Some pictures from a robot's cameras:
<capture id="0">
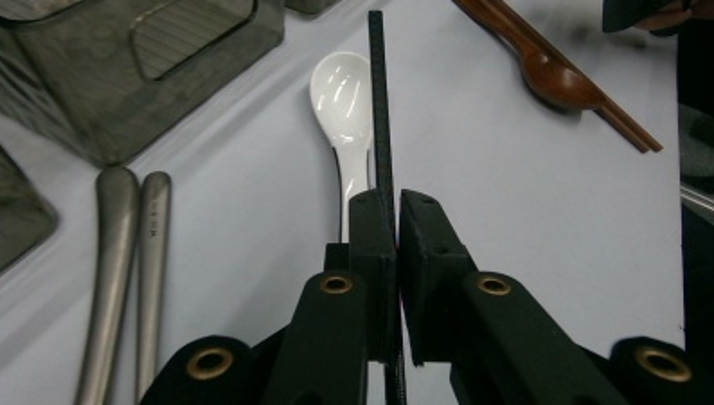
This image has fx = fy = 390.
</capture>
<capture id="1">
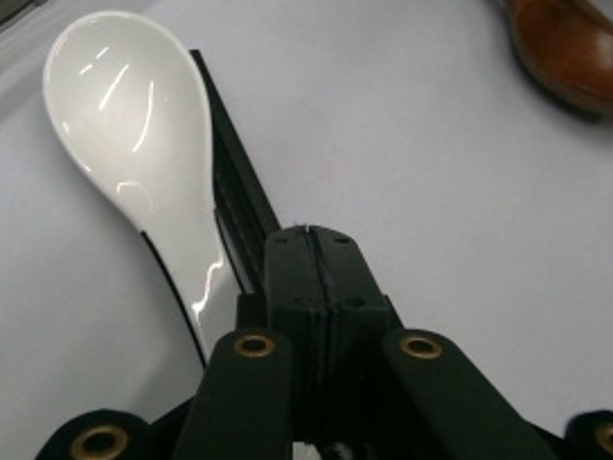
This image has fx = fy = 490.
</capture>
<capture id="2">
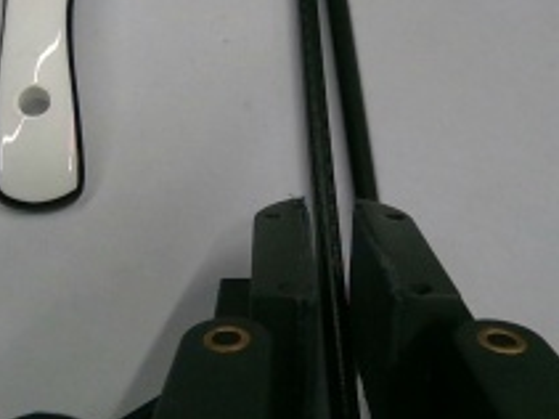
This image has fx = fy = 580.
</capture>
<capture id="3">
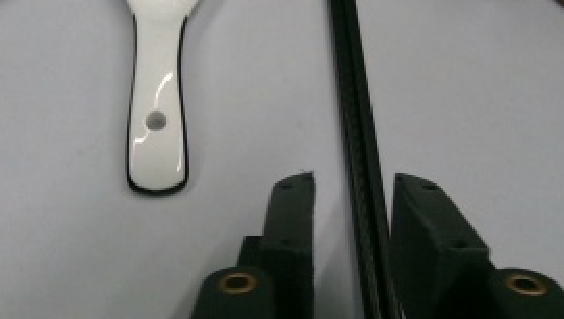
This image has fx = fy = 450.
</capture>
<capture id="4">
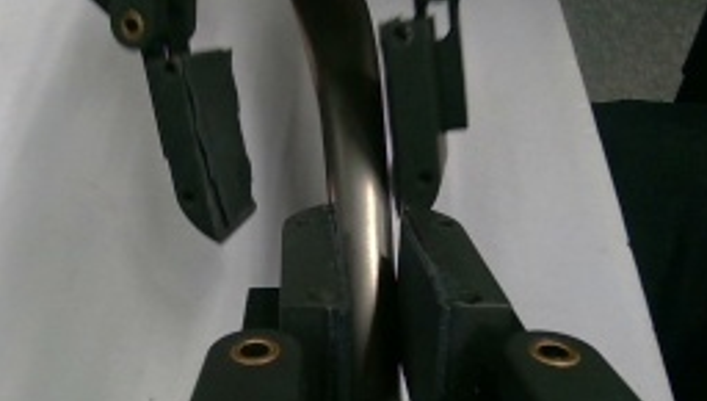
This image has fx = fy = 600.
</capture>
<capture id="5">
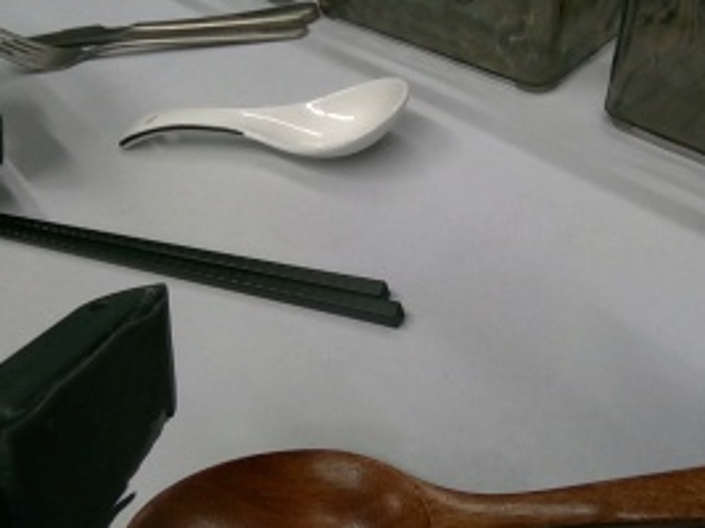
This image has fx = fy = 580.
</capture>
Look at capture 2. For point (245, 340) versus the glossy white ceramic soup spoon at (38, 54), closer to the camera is point (245, 340).
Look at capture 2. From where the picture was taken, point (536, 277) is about 12.4 centimeters away.
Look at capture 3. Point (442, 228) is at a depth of 7.6 centimeters.
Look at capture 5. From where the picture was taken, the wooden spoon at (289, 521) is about 12.8 centimeters away.
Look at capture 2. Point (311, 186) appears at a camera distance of 12.8 centimeters.
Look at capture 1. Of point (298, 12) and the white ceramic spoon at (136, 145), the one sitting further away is point (298, 12).
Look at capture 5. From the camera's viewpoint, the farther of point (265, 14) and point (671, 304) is point (265, 14).
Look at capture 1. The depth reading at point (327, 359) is 7.7 centimeters.
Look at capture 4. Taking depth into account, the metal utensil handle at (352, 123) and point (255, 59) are 11.4 centimeters apart.
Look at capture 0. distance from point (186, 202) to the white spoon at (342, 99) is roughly 9.9 centimeters
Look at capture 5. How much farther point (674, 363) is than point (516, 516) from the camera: 2.7 centimeters.
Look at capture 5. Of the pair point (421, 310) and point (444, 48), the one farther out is point (444, 48).
